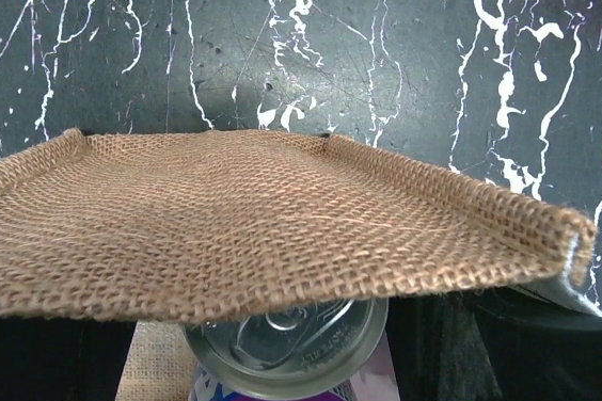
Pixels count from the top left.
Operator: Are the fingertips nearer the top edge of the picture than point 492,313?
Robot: yes
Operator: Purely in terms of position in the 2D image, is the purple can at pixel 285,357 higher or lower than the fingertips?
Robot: lower
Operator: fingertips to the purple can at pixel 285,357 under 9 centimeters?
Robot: yes
